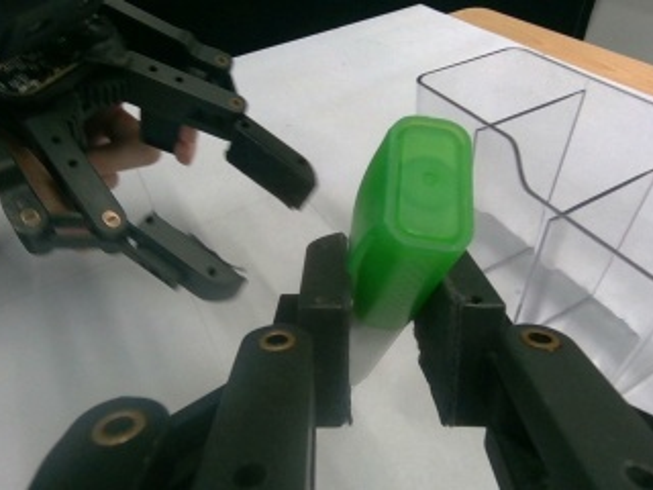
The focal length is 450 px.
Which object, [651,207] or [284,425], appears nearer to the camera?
[284,425]

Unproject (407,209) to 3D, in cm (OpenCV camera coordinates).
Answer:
(1.3, -0.6, 7.0)

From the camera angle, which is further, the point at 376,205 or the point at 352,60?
the point at 352,60

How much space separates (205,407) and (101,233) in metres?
0.098

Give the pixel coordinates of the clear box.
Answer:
(605, 205)

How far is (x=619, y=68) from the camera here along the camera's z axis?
43.8 centimetres

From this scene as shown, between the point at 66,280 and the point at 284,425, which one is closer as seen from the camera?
the point at 284,425

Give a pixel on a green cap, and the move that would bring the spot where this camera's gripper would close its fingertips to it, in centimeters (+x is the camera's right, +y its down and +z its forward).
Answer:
[415,219], offset (0.1, -1.0, -4.2)

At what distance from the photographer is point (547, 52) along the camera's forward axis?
0.477 metres

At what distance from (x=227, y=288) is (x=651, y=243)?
17.4 cm

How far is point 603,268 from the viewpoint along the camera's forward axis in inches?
5.38

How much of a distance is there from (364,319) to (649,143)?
0.491ft

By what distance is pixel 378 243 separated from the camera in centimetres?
7.3

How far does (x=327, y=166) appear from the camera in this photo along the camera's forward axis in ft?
1.084

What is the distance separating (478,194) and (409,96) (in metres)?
0.238

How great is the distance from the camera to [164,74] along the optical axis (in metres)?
0.171

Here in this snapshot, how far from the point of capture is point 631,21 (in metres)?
1.539

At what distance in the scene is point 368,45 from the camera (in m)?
0.481

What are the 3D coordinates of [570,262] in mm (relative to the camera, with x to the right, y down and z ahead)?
(84, 6, 149)
